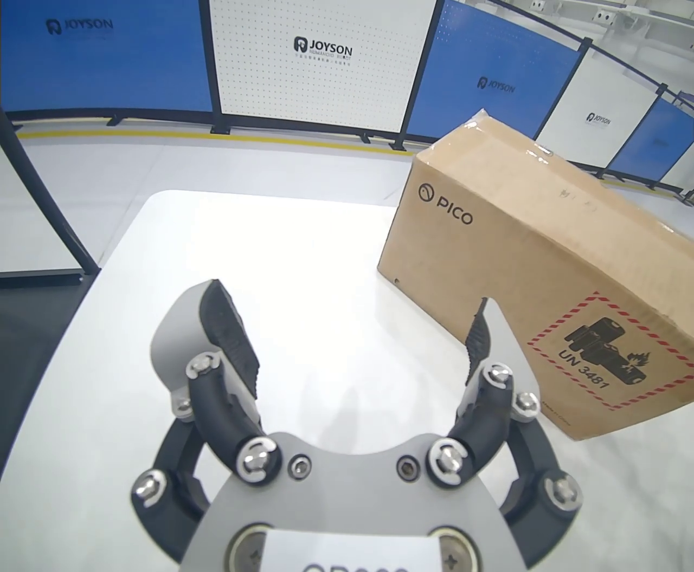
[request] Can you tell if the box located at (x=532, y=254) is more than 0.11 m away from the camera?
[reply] Yes
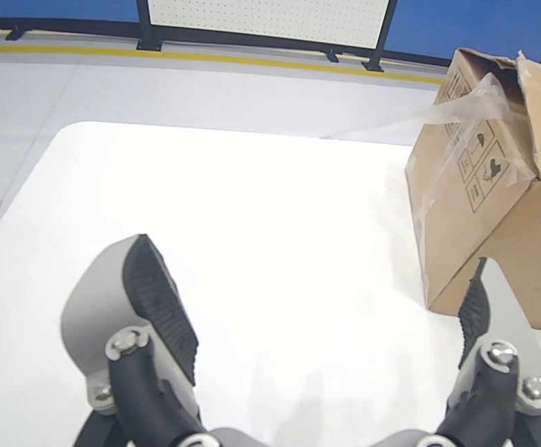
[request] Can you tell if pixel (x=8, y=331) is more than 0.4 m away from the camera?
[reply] No
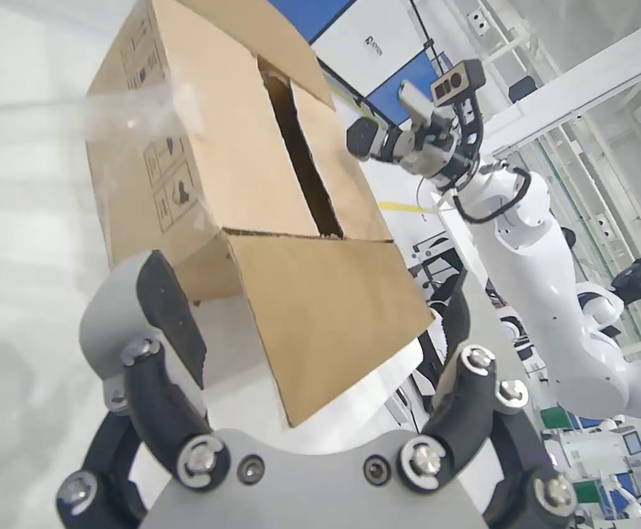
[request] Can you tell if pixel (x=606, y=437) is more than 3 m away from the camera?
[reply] Yes
